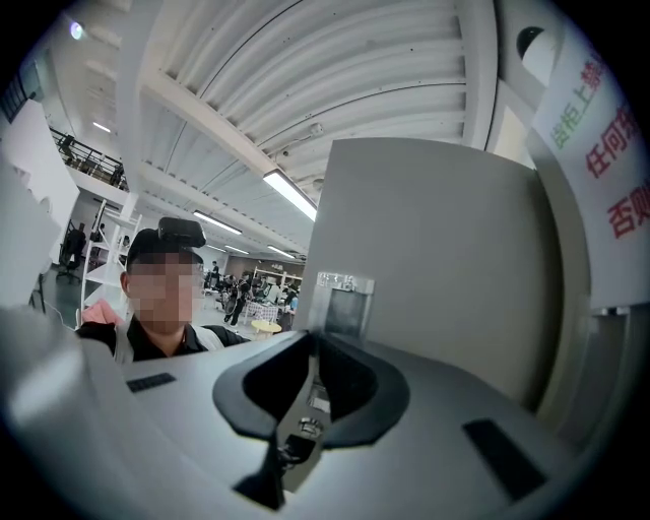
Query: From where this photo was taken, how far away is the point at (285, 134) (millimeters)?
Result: 1179 mm.
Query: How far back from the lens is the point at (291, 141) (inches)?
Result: 49.4 in or so.
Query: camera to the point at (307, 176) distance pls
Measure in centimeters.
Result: About 172.3 cm.
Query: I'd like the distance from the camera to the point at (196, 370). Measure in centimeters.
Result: It's about 4.7 cm away.
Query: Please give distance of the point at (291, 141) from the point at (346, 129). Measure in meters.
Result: Approximately 0.536 m.
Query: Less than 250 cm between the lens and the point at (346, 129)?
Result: yes
